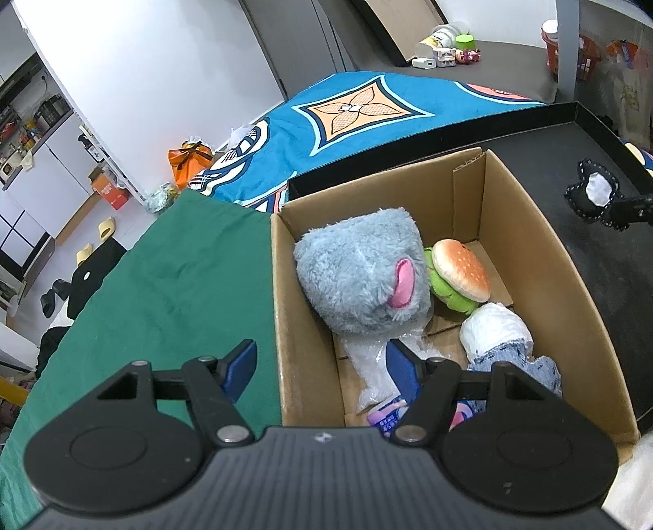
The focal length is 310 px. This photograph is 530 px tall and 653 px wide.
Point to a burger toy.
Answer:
(461, 269)

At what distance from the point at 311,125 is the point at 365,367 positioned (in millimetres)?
394

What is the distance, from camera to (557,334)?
0.431ft

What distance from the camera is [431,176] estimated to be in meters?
0.183

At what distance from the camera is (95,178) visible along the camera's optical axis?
1.418 m

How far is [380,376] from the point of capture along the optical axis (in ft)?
0.585

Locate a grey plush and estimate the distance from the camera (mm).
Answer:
[359,277], 146 mm

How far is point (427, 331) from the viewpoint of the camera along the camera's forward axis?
205mm

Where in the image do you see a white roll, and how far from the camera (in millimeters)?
(496, 330), 163 millimeters

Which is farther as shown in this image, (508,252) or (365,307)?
(508,252)

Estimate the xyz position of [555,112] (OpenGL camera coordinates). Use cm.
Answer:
(29.9, 20.5, -26.0)

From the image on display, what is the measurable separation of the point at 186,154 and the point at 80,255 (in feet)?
3.139

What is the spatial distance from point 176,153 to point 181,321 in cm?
104.7

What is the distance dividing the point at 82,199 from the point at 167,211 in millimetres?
2141

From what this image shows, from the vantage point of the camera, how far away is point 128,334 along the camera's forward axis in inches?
13.04

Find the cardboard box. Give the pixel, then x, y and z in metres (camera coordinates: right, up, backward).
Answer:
(526,228), at (0.120, 0.026, -0.147)

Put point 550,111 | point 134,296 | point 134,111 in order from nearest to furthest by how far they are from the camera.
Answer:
point 550,111
point 134,296
point 134,111

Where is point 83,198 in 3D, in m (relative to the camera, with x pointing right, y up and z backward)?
(-1.856, 0.581, -1.789)

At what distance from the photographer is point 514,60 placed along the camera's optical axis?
1.557 ft

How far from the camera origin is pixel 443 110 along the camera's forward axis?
1.201ft

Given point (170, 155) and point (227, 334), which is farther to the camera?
point (170, 155)
